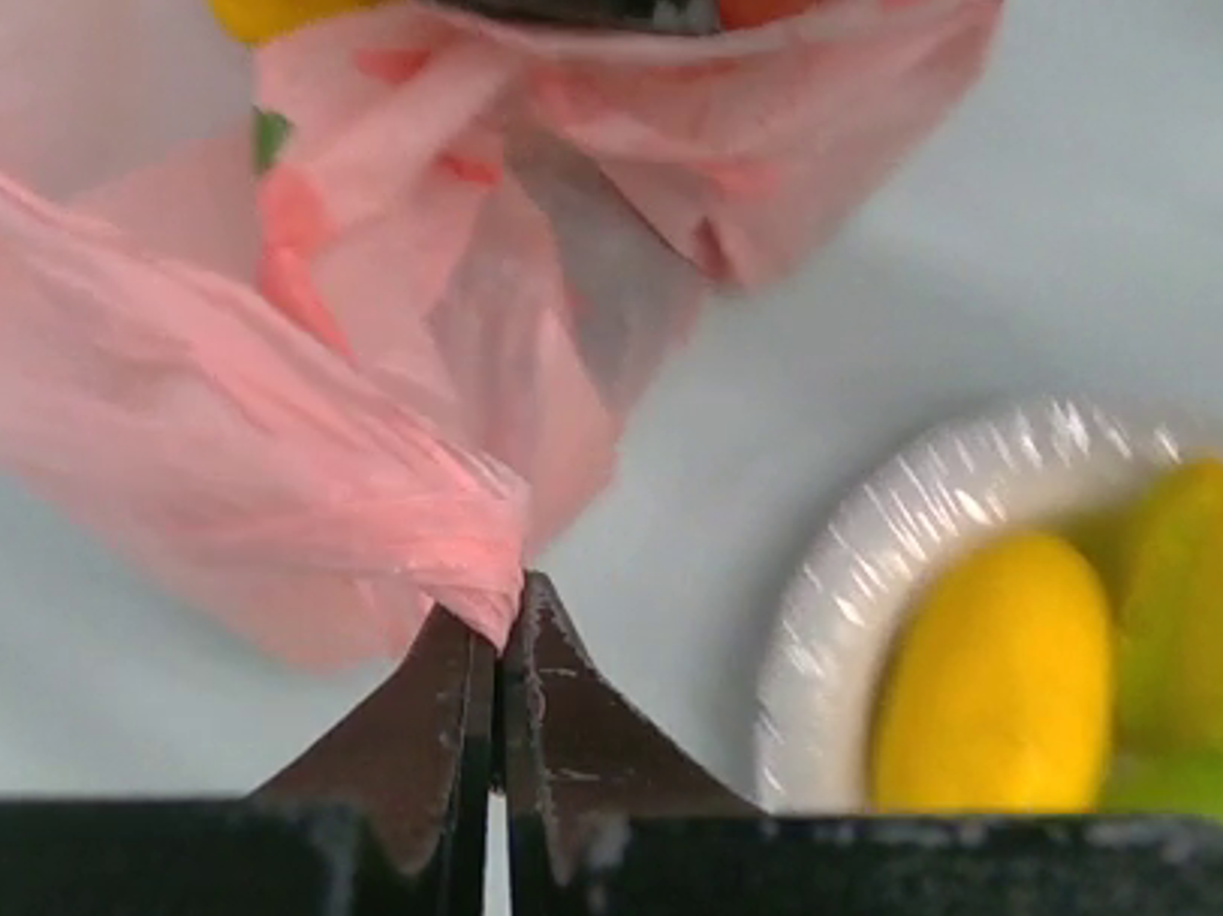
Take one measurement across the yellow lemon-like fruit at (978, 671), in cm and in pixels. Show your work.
Real size ≈ 5.6 cm
Opposite edges: (893, 671), (1110, 671)
Size in the image = 1110 − 893 = 217 px
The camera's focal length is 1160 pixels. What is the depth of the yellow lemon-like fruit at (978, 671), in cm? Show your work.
Depth = focal length × real size / size in the image = 1160 × 5.6 / 217 = 29.9 cm
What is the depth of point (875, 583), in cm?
34.3
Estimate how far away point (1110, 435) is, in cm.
34.6
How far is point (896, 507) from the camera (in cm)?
34.8
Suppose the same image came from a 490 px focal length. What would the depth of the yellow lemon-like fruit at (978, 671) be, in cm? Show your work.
Depth = focal length × real size / size in the image = 490 × 5.6 / 217 = 12.6 cm
